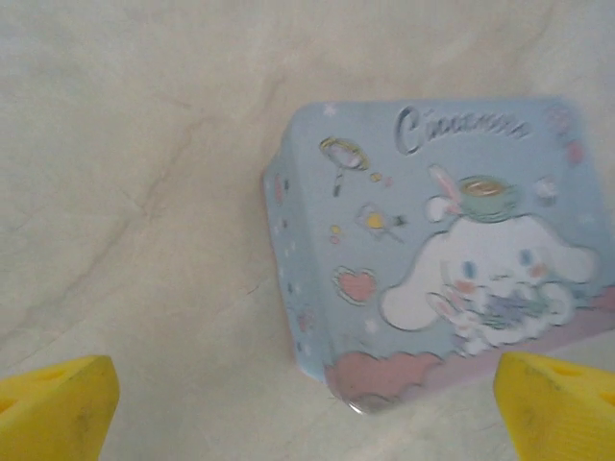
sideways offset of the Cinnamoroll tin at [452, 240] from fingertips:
Right 6.7 centimeters
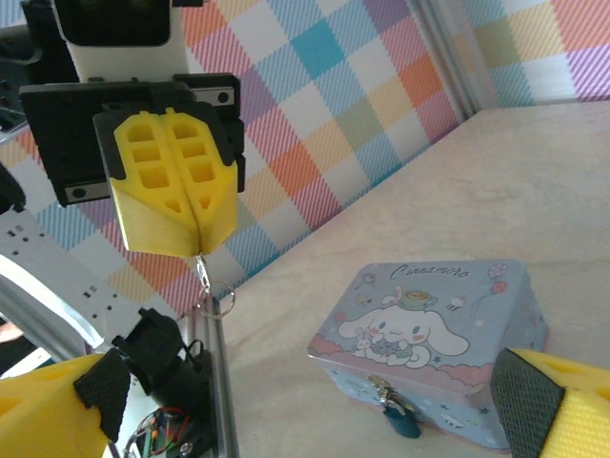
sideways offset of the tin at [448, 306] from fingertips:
Right 11.9 centimeters
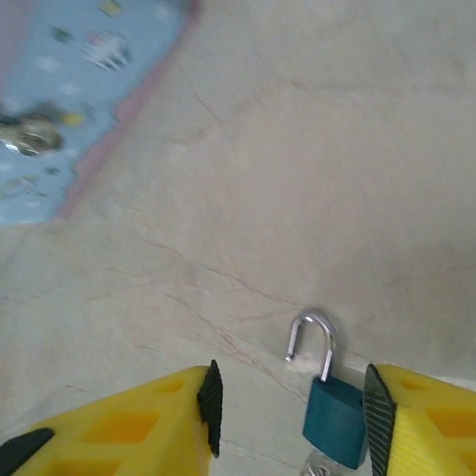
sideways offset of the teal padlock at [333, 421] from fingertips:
Right 1.6 centimeters
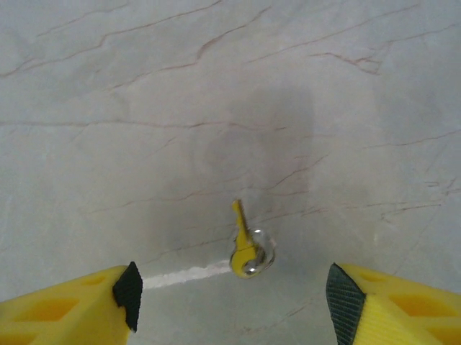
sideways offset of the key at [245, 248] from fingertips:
Right 0.5 centimeters
